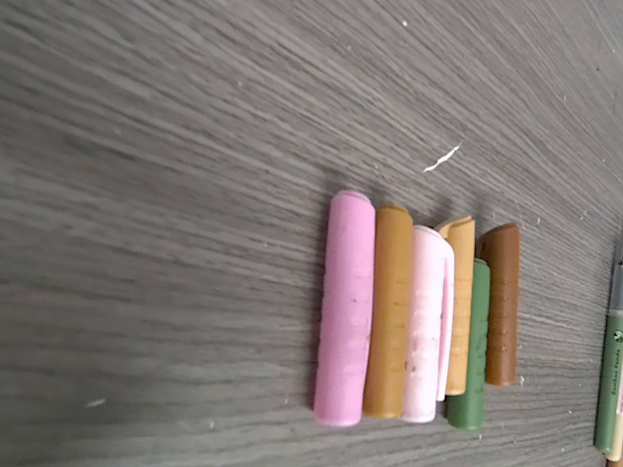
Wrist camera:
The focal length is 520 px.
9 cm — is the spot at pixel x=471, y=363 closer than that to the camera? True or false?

false

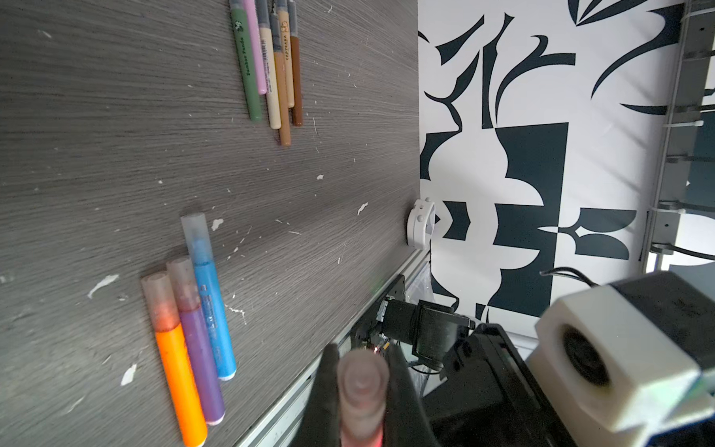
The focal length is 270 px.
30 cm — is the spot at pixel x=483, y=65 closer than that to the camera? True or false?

false

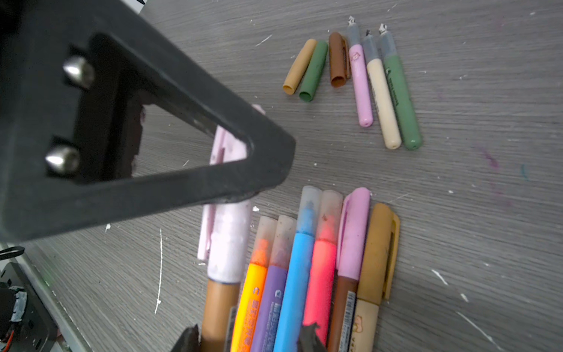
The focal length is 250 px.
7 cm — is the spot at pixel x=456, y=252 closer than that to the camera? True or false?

false

